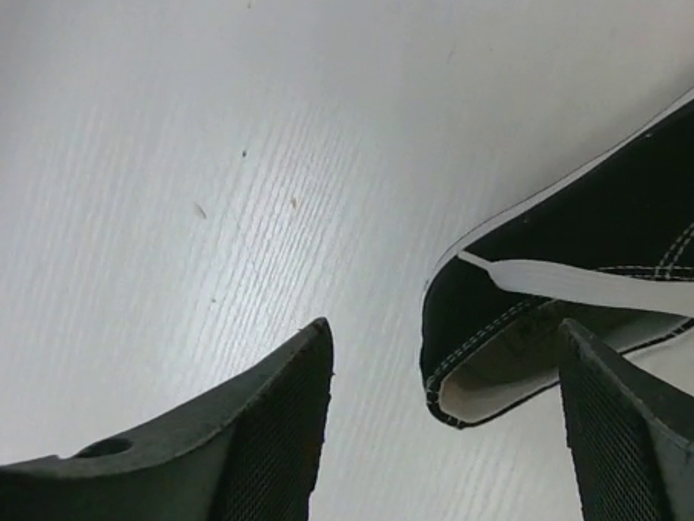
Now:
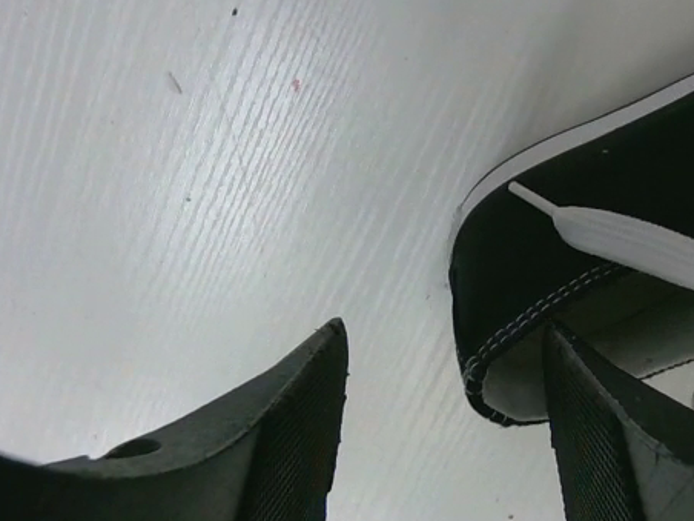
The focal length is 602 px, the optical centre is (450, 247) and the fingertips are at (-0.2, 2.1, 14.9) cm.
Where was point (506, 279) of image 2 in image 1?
[455, 325]
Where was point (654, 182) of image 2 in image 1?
[557, 240]
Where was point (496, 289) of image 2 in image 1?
[448, 333]
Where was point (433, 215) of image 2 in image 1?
[410, 294]
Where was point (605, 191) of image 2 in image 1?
[525, 247]
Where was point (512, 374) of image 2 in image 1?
[467, 393]
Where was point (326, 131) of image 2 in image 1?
[319, 235]
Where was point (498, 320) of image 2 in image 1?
[450, 349]
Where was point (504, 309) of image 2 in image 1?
[454, 341]
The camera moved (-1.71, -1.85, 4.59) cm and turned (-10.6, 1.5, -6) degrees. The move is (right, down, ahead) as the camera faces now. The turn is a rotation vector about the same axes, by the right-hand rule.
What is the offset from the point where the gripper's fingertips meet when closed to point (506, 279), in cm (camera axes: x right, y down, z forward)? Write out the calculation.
Match in image 1: (455, 325)
Lens distortion: small
With the camera's turn undone = (455, 325) rotated by (10.6, -1.5, 6) degrees = (437, 213)
Shift in x = 437 - 506 = -69 px
Pixels from centre = 437 - 450 = -13 px
Depth = (focal length * move right - pixels from centre * move ahead) / shift = (602 * (-1.71) - (-13) * 4.59) / (-69) = (-1029.42 - (-59.67)) / (-69) = -969.75 / (-69) = 14.1 cm
Right of the camera = (x - centre x) * depth / focal length = (506 - 450) * 14.1 / 602 = 1.3 cm
Down from the camera = (y - centre y) * depth / focal length = (279 - 247) * 14.1 / 602 = 0.7 cm
From the fingertips = (right, down, depth) - fingertips = (1.3, 0.7, 14.1) - (-0.2, 2.1, 14.9) = (1.5, -1.4, -0.8) cm
Between the fingers? maybe
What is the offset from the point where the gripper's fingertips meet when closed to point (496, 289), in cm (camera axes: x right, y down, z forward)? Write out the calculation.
Match in image 1: (448, 333)
Lens distortion: small
With the camera's turn undone = (448, 333) rotated by (10.6, -1.5, 6) degrees = (429, 220)
Shift in y = 220 - 289 = -69 px
Pixels from centre = 220 - 247 = -27 px
Depth = (focal length * move down - pixels from centre * move ahead) / shift = (602 * (-1.85) - (-27) * 4.59) / (-69) = (-1113.7 - (-123.93)) / (-69) = -989.77 / (-69) = 14.3 cm
Right of the camera = (x - centre x) * depth / focal length = (496 - 450) * 14.3 / 602 = 1.1 cm
Down from the camera = (y - centre y) * depth / focal length = (289 - 247) * 14.3 / 602 = 1.0 cm
From the fingertips = (right, down, depth) - fingertips = (1.1, 1.0, 14.3) - (-0.2, 2.1, 14.9) = (1.3, -1.1, -0.6) cm
Between the fingers? maybe
